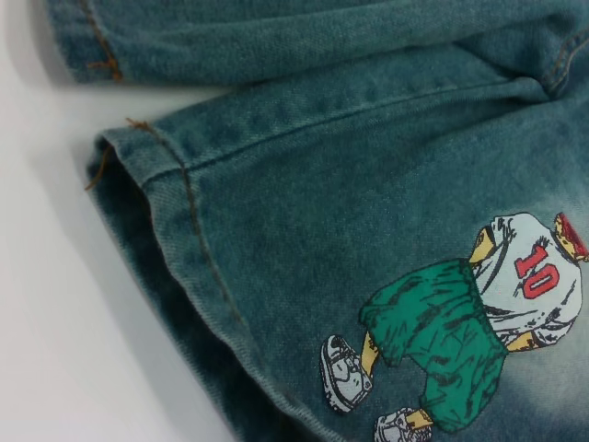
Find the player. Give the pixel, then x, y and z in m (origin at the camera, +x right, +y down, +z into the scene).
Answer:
(479, 322), at (0.079, 0.041, 0.235)

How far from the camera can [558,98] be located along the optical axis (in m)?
0.312

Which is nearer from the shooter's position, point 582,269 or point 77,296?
point 77,296

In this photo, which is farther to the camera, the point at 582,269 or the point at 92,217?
the point at 582,269

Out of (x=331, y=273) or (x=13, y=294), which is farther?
(x=331, y=273)

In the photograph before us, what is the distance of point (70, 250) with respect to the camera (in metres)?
0.169

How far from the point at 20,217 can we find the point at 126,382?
0.057 metres

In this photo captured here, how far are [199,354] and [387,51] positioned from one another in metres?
0.154

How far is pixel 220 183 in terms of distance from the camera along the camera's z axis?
0.192 m

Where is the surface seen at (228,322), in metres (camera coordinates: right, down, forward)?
(-0.019, 0.032, 0.181)

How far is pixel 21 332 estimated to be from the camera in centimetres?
15.7

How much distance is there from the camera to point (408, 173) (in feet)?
0.788

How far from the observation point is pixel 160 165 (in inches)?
7.05

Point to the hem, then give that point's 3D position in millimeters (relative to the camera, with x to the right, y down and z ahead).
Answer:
[176,193], at (-36, -10, 181)

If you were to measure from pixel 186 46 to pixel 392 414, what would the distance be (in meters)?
0.150

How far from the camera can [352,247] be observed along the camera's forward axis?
0.706 ft

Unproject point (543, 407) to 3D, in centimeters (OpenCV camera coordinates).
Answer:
(10.7, 7.7, 23.9)

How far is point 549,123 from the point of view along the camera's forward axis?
300mm

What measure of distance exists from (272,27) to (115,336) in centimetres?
12.5
